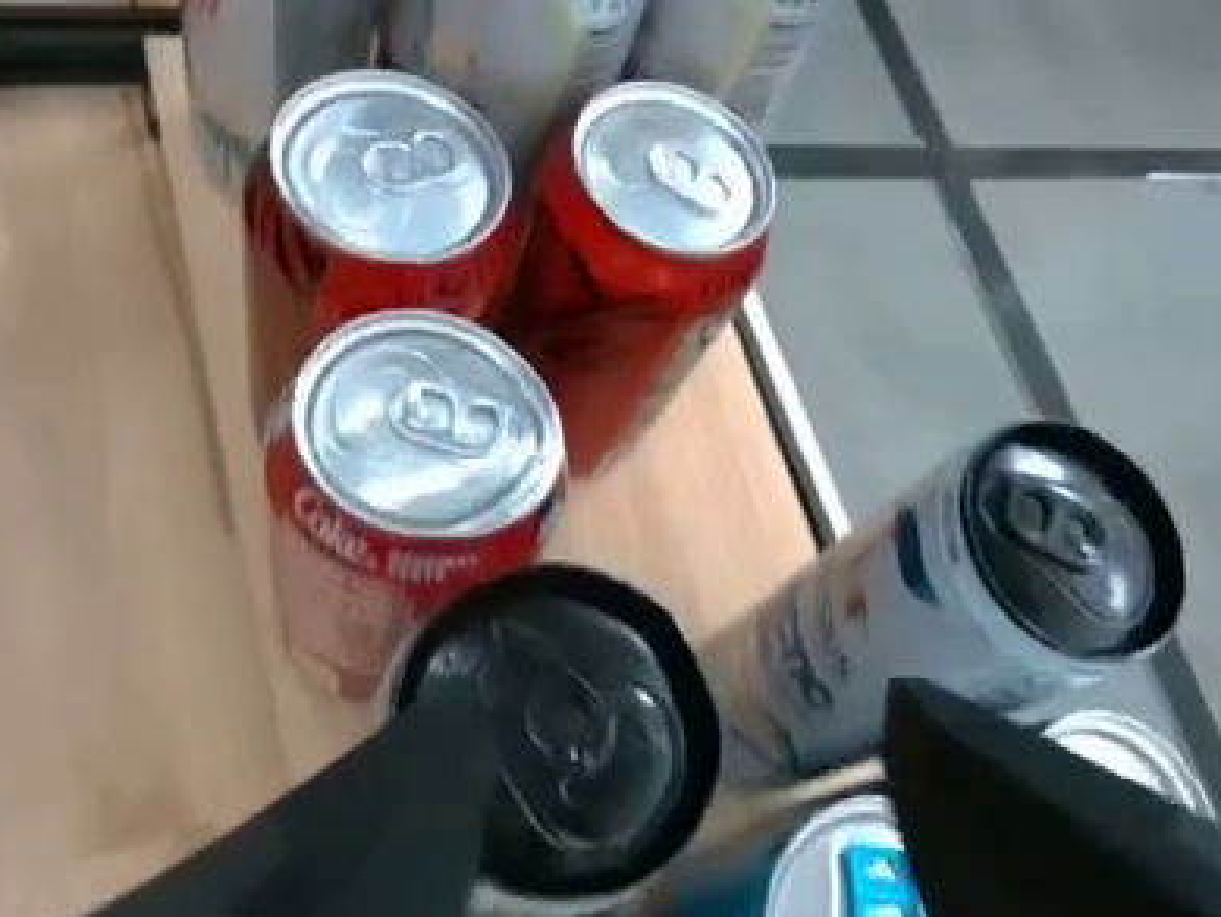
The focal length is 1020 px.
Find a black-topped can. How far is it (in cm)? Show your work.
Location: (560, 730)
Edge pixels: (497, 581), (639, 886)
Apparent size = √((639 - 497)² + (886 - 581)²) = 336 px
Real size ≈ 5.3 cm
Distance = focal length × real size / apparent size = 1020 × 5.3 / 336 = 16.1 cm
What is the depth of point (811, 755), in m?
0.28
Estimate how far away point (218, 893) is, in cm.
6.3
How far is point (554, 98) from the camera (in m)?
0.27
